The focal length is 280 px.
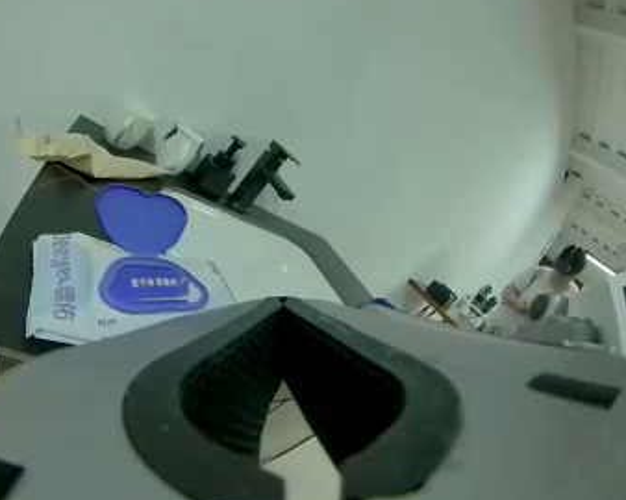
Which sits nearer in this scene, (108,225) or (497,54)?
(108,225)

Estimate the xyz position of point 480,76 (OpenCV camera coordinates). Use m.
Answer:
(0.685, -0.624, 0.881)

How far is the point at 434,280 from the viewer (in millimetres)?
1808

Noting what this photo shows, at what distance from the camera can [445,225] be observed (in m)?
1.497

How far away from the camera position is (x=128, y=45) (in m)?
0.342

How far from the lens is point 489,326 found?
6.272 feet

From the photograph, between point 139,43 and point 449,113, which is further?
point 449,113

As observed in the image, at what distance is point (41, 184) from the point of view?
0.756ft

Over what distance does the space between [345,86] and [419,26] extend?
0.308 m

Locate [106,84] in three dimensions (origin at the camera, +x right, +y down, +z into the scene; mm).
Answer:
(-386, -287, 370)

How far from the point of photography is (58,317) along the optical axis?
160 mm

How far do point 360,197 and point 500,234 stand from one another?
203.1cm

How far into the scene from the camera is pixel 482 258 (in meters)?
2.430

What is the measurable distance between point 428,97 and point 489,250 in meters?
2.096

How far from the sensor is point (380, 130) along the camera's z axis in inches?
31.46

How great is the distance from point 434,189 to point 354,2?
0.888m

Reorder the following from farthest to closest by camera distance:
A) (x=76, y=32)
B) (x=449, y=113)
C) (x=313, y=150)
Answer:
1. (x=449, y=113)
2. (x=313, y=150)
3. (x=76, y=32)

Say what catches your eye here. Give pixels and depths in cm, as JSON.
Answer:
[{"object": "pack", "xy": [71, 289], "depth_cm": 17.9}]
